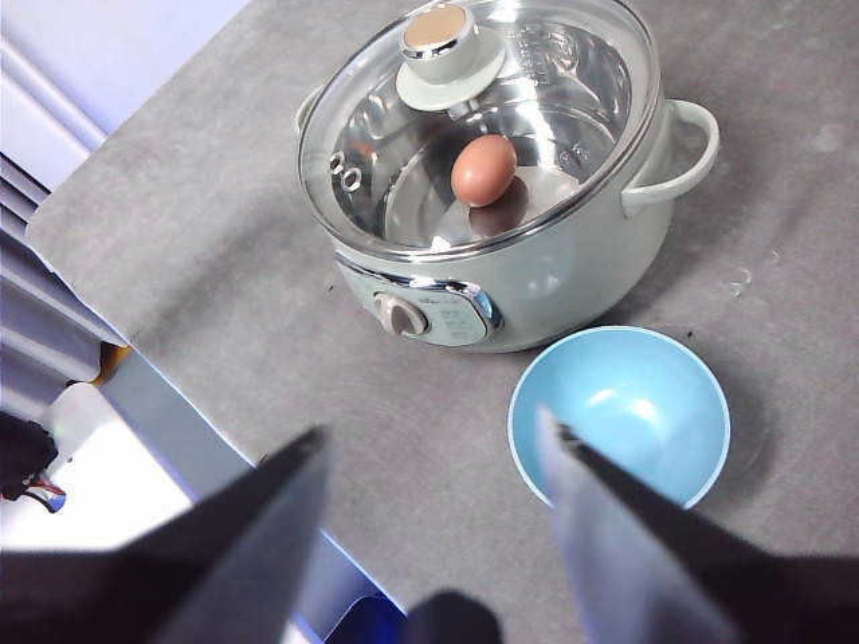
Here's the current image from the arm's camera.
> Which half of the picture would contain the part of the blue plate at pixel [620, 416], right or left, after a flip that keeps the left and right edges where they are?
right
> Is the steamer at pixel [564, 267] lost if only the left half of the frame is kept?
yes
